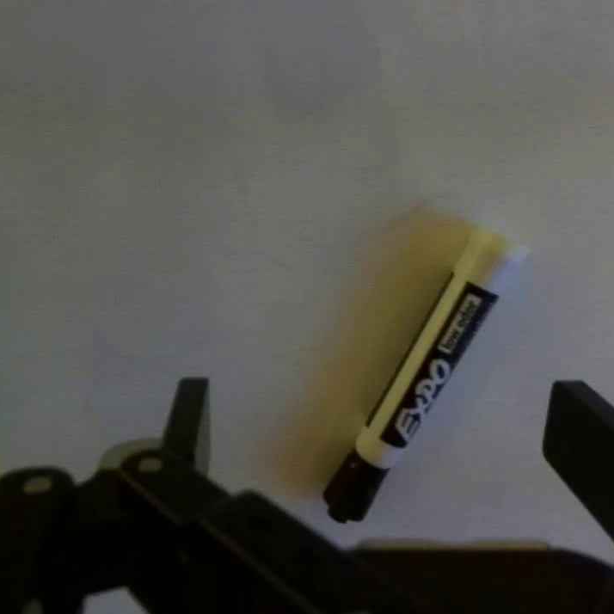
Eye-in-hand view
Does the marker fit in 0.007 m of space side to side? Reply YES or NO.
NO
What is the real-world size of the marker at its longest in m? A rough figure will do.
approx. 0.12 m
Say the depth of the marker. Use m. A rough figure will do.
approx. 0.21 m
